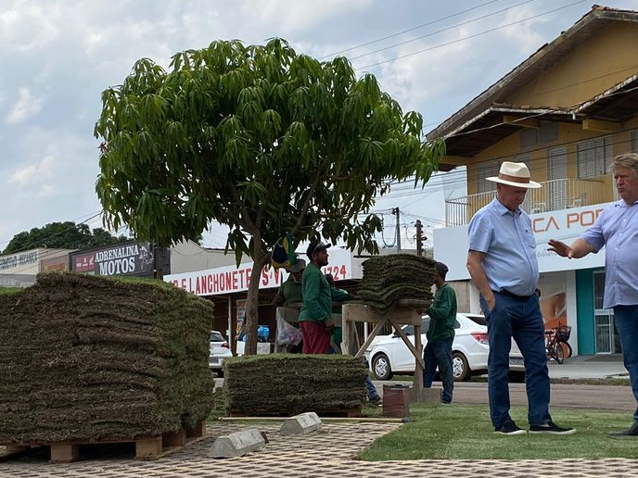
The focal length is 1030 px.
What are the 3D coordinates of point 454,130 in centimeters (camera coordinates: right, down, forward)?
(390, -310, 2974)

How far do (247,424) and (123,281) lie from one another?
277 cm

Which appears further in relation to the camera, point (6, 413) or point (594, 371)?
point (594, 371)

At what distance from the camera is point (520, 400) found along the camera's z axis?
1328 centimetres

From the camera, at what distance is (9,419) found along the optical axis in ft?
20.1

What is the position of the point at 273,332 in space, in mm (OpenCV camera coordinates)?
(-1745, 3585, 39462)

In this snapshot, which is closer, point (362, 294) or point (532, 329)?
point (532, 329)

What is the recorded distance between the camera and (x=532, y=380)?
6921mm

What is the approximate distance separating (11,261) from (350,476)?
191 ft

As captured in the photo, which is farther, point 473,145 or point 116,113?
point 473,145

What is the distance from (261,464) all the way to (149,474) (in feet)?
2.04

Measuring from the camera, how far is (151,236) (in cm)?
1369

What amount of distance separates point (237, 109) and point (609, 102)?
15.3 meters

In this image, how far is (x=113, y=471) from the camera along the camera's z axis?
568 centimetres

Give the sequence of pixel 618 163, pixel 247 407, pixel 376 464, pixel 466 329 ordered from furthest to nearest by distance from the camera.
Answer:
pixel 466 329 → pixel 247 407 → pixel 618 163 → pixel 376 464

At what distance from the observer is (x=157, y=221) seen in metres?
13.4

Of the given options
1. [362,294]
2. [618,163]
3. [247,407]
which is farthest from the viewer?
[362,294]

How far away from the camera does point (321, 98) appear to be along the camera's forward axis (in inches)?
508

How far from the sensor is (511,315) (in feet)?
22.9

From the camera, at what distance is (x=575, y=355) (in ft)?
86.0

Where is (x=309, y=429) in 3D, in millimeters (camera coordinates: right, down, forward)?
(-72, 1424, 7639)

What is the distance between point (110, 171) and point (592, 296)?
1618 cm

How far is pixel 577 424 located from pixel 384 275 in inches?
151
